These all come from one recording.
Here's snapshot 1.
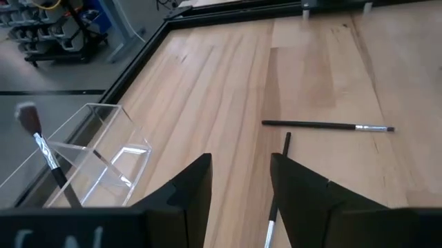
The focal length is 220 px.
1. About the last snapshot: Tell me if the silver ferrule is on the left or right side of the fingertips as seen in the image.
Left
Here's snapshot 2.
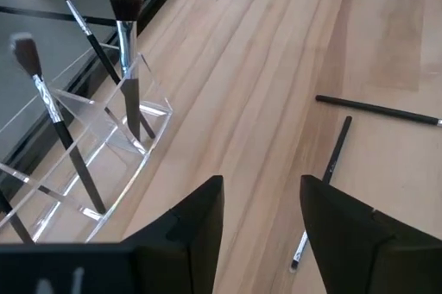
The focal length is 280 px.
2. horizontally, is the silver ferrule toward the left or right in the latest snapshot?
Left
